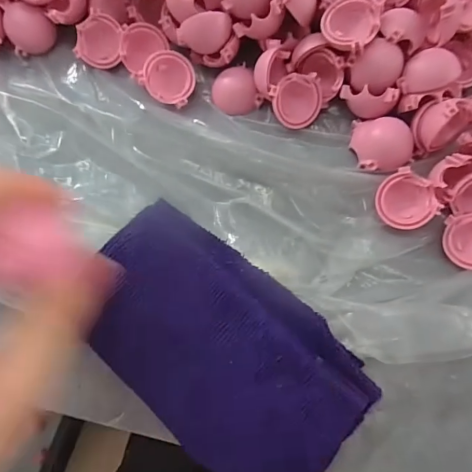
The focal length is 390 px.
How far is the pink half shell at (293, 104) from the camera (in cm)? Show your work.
Edge pixels: (295, 72), (295, 129)
Real size ≈ 3.3 cm
Size in the image = 129 − 72 = 57 px
Distance = focal length × real size / size in the image = 390 × 3.3 / 57 = 22.6 cm
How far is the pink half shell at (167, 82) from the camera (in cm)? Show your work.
Edge pixels: (144, 64), (194, 90)
Real size ≈ 3.4 cm
Size in the image = √((194 − 144)² + (90 − 64)²) = 56 px
Distance = focal length × real size / size in the image = 390 × 3.4 / 56 = 23.7 cm
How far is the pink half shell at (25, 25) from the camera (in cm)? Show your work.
Edge pixels: (3, 28), (56, 28)
Real size ≈ 3.3 cm
Size in the image = 56 − 3 = 53 px
Distance = focal length × real size / size in the image = 390 × 3.3 / 53 = 24.3 cm
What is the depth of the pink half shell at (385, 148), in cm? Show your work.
Edge pixels: (349, 144), (413, 144)
Real size ≈ 3.6 cm
Size in the image = 413 − 349 = 64 px
Distance = focal length × real size / size in the image = 390 × 3.6 / 64 = 21.9 cm
